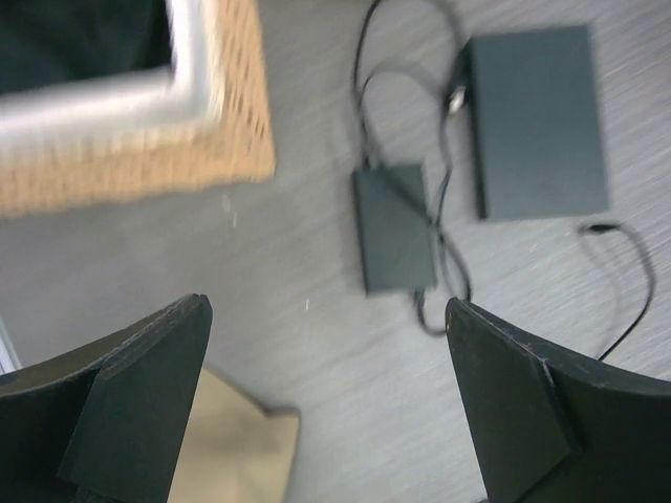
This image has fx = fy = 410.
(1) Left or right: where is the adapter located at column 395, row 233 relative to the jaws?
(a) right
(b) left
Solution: (a)
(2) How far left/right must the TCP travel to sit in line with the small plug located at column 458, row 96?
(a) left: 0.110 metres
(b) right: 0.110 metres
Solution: (b)
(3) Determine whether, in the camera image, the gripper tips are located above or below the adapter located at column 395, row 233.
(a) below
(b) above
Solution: (a)
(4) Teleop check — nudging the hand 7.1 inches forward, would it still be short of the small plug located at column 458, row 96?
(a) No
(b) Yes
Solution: (b)
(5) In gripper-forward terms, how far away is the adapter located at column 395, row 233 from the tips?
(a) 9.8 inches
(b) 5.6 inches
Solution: (b)
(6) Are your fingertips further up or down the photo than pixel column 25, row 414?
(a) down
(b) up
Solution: (b)
